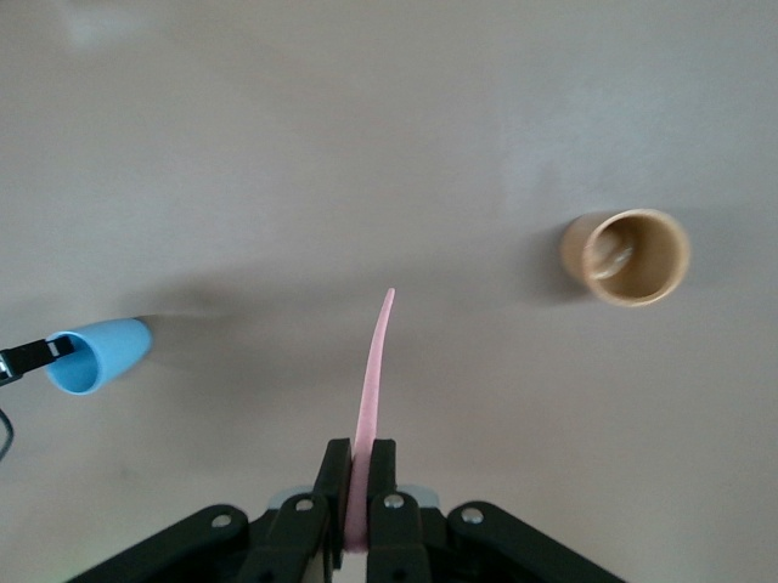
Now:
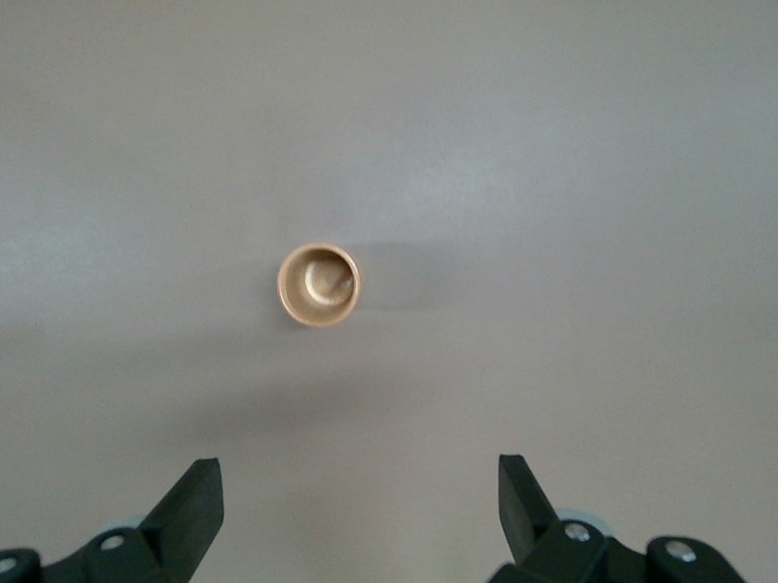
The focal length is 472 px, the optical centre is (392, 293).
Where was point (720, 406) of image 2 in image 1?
out of view
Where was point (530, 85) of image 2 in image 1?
out of view
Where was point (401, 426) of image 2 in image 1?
[665, 417]
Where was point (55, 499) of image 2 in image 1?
[295, 458]
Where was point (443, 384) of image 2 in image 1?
[722, 373]
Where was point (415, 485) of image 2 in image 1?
[674, 482]
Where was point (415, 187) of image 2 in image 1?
[714, 141]
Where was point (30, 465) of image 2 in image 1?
[275, 425]
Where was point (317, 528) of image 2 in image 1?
[557, 515]
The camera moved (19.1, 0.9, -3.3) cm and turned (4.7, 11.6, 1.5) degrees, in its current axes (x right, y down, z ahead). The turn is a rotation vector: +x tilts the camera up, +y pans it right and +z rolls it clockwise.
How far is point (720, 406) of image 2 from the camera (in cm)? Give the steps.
Same point in image 1: out of view, so can't triangulate
Depth by eye ≈ 60.8 cm
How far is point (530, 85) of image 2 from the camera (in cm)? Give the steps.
Same point in image 1: out of view, so can't triangulate
Depth by eye ≈ 55.8 cm
